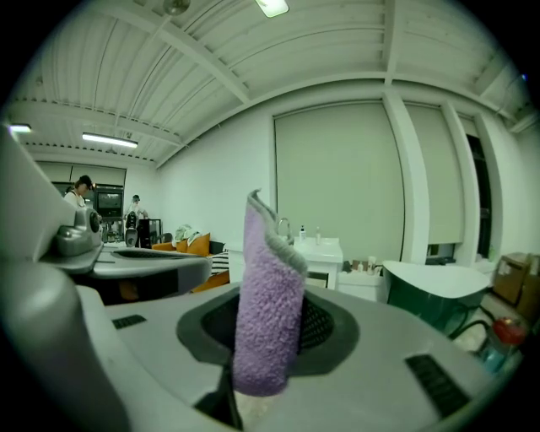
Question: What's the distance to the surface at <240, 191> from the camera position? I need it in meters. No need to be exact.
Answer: Estimated at 1.66 m.

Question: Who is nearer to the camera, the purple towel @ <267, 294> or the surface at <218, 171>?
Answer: I'd say the purple towel @ <267, 294>.

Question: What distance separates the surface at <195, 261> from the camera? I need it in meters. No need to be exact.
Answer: The depth is 0.11 m.

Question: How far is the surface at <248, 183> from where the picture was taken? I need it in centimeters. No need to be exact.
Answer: Approximately 160 cm.

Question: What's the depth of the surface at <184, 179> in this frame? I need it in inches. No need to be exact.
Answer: About 92 in from the camera.

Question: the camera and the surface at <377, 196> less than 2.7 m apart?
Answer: Yes.

